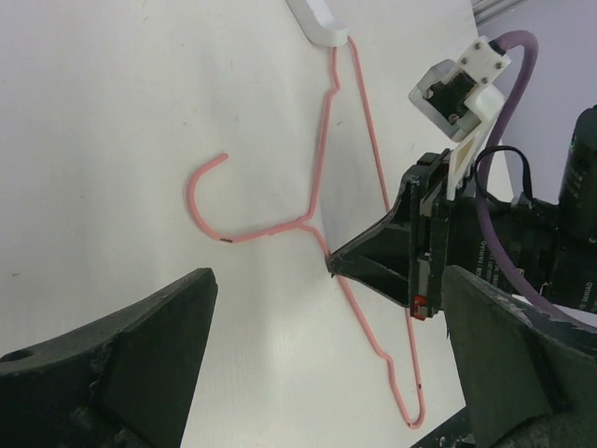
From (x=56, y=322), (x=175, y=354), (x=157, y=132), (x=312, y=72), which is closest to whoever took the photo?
(x=175, y=354)

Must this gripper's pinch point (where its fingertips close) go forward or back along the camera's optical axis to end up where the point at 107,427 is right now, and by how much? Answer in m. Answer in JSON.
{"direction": "back", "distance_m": 0.069}

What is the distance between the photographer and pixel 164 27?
0.272 metres

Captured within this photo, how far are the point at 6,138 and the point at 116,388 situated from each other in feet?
0.555

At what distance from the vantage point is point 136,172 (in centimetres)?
23.8

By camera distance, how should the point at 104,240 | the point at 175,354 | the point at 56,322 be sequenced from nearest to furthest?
1. the point at 175,354
2. the point at 56,322
3. the point at 104,240

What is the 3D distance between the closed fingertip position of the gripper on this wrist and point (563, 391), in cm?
9.0

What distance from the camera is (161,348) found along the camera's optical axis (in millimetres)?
103

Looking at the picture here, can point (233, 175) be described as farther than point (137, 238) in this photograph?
Yes

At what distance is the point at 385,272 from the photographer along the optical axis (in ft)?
0.968

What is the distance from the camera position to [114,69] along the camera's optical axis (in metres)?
0.242

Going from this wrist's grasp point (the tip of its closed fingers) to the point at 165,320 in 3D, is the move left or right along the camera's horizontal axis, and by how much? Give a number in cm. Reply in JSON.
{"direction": "left", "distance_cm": 4.5}

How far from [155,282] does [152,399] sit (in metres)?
0.141

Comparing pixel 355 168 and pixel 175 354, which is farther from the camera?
pixel 355 168

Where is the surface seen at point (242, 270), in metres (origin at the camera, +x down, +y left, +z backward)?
(0.031, 0.037, -0.272)

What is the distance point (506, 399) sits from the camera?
9.0cm

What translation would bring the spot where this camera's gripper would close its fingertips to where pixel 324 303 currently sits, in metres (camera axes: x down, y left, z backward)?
(0.044, -0.010, -0.170)

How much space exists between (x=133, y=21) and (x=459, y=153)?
21.4 centimetres

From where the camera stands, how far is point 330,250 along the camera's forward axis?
33.8cm

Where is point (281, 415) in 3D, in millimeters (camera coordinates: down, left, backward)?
(128, 11, -269)

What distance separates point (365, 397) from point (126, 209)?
0.236 metres

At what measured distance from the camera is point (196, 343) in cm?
12.8

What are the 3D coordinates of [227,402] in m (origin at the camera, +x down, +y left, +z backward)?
(0.107, 0.042, -0.245)

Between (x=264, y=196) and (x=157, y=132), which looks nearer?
(x=157, y=132)

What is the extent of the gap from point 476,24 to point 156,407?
36.04 inches

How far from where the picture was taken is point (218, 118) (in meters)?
0.286

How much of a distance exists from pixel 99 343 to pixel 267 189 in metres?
0.227
